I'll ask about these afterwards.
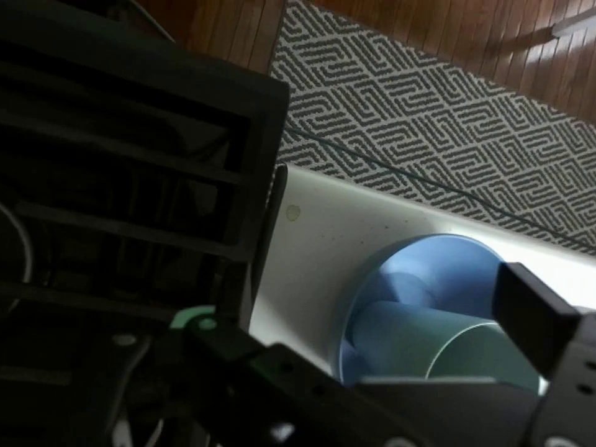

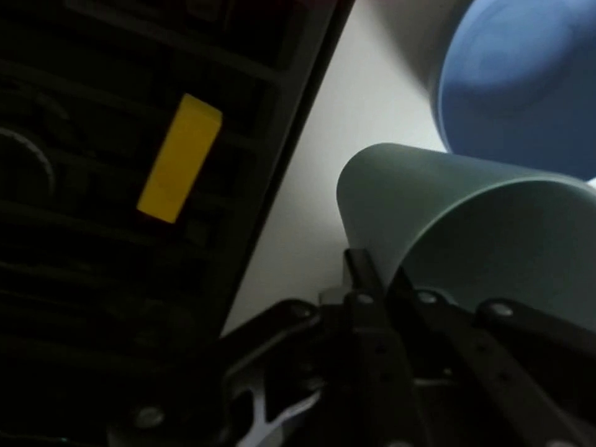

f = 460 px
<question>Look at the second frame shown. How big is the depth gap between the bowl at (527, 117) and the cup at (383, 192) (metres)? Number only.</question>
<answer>0.18</answer>
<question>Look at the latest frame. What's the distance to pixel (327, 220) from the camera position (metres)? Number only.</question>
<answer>0.41</answer>
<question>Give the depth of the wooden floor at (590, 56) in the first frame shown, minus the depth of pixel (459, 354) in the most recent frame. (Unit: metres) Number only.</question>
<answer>1.53</answer>
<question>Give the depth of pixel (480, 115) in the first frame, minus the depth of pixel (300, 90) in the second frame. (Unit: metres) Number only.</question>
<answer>1.18</answer>
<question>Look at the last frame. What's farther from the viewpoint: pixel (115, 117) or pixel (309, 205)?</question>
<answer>pixel (309, 205)</answer>
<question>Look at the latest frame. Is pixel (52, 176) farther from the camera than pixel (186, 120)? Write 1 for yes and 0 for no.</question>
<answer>1</answer>
